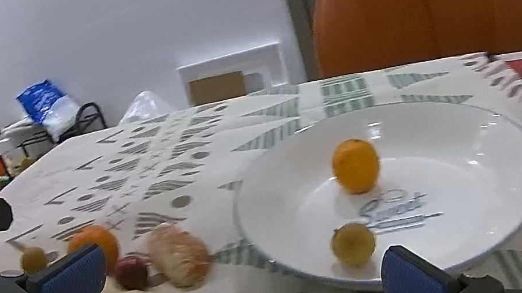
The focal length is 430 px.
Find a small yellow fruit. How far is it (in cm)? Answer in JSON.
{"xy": [352, 246], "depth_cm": 23.6}
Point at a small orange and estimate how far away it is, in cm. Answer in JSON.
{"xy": [355, 162], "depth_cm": 29.9}
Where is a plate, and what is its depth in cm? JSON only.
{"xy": [461, 173], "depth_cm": 28.1}
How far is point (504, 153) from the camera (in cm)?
25.4
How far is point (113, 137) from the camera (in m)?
0.617
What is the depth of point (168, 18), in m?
1.790
